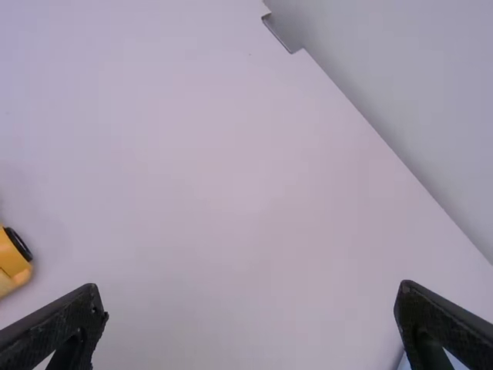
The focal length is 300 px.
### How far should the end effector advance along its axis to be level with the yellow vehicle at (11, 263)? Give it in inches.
2.9in or so.

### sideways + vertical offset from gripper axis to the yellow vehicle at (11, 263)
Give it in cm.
It's 14.5cm to the left and 4.8cm down.

